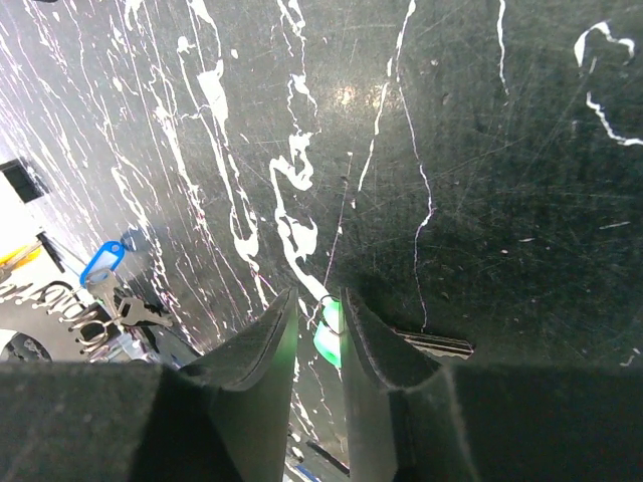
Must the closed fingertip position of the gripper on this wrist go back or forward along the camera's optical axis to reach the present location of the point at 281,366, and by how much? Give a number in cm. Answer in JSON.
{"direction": "back", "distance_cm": 5.2}

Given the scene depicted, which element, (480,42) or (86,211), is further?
(86,211)

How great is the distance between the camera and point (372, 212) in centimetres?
12.2

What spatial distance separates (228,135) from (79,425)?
134 millimetres

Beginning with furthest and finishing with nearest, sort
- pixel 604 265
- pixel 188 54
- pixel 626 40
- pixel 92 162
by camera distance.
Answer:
pixel 92 162 → pixel 188 54 → pixel 604 265 → pixel 626 40

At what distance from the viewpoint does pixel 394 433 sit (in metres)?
0.052

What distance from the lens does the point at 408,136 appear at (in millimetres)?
98

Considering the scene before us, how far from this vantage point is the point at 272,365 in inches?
3.18

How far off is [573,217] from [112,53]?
194 mm

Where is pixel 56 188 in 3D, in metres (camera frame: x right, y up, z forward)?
(-0.286, 0.061, 0.420)

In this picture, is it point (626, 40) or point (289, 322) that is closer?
point (626, 40)

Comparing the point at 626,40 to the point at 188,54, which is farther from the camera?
the point at 188,54

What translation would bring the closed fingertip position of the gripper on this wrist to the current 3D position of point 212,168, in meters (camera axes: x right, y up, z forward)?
(-0.047, 0.053, 0.023)

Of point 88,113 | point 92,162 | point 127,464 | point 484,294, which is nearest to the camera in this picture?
point 127,464

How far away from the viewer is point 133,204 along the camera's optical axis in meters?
0.274

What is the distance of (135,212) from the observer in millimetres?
281

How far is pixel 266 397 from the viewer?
2.89 inches

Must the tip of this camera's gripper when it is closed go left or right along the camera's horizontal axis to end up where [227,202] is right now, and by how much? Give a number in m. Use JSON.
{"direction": "left", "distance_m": 0.042}

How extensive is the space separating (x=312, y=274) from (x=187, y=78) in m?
0.091

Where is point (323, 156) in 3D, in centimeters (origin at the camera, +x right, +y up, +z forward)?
(0.0, 2.8, 12.3)

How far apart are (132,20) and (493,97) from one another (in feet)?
0.470

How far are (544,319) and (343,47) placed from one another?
8.6 centimetres

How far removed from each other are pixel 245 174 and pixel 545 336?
4.61 inches

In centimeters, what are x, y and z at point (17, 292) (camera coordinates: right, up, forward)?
(-25.0, -3.9, 32.0)

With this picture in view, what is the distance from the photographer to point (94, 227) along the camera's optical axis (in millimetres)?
396

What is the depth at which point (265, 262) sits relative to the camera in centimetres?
18.8

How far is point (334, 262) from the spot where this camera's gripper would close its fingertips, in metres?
0.014
